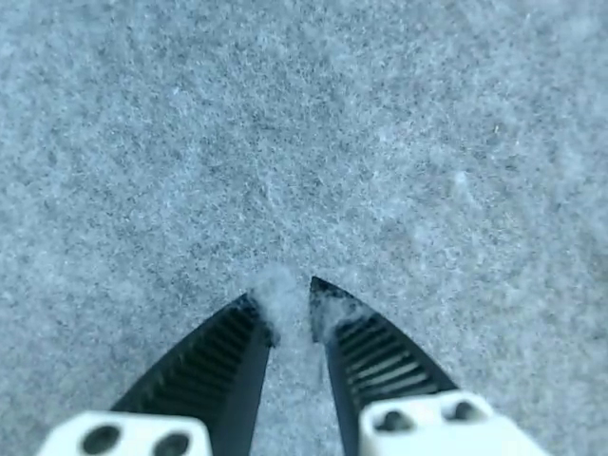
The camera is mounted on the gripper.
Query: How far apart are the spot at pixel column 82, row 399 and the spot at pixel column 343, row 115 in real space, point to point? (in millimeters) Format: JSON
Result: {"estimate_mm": 139}
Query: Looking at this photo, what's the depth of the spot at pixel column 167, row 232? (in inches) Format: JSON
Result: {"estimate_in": 5.9}
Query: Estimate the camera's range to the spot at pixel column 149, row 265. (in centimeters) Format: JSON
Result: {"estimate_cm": 15.2}
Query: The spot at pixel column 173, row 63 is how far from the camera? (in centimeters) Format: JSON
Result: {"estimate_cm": 14.2}
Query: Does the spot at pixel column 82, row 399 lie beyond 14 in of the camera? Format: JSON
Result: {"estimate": false}
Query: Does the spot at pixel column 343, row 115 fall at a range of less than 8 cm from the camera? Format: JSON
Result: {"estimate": false}
